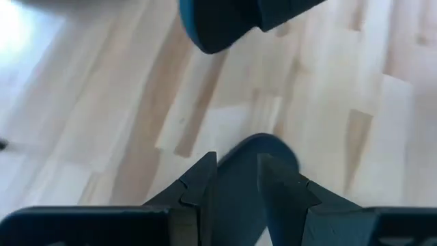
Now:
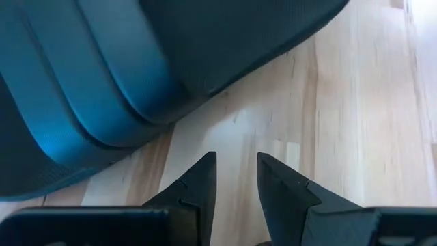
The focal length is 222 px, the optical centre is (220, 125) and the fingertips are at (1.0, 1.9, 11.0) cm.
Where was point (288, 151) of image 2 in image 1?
[274, 102]
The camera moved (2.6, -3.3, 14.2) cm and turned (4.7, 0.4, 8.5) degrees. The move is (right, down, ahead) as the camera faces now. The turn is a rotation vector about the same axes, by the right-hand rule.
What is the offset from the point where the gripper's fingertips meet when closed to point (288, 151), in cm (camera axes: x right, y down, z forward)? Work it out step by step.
In image 1: (274, 102)
Lens distortion: small
Corrected for the turn = (274, 102) rotated by (-4.7, -0.4, -8.5) degrees = (269, 113)
Parallax in y = 113 - 151 = -38 px
Pixels from centre = 113 - 125 = -12 px
Depth = (focal length * move down - pixels from centre * move ahead) / parallax = (222 * (-3.3) - (-12) * 14.2) / (-38) = (-732.6 - (-170.4)) / (-38) = -562.2 / (-38) = 14.8 cm
Right of the camera = (x - centre x) * depth / focal length = (288 - 220) * 14.8 / 222 = 4.5 cm
Down from the camera = (y - centre y) * depth / focal length = (151 - 125) * 14.8 / 222 = 1.7 cm
From the fingertips = (right, down, depth) - fingertips = (4.5, 1.7, 14.8) - (1.0, 1.9, 11.0) = (3.5, -0.2, 3.8) cm
If I closed now, would that point be between the fingertips? no
